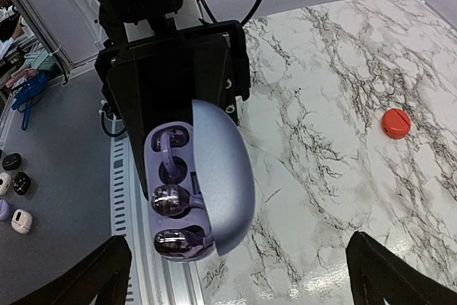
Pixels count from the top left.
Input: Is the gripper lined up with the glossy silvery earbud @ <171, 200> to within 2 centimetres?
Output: no
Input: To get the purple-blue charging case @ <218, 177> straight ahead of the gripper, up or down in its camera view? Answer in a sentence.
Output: It has to go up to point at the purple-blue charging case @ <218, 177>.
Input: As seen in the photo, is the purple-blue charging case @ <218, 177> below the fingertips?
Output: No.
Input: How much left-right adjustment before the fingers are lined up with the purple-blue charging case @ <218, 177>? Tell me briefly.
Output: Just about 0.7 centimetres to the left.
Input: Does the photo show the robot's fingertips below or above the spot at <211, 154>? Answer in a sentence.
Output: In the photo, the robot's fingertips are below the spot at <211, 154>.
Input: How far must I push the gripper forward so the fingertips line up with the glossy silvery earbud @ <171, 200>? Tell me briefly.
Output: 1.2 centimetres.
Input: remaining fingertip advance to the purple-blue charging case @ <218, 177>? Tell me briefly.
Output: Roughly 0.8 centimetres ahead of the tips.
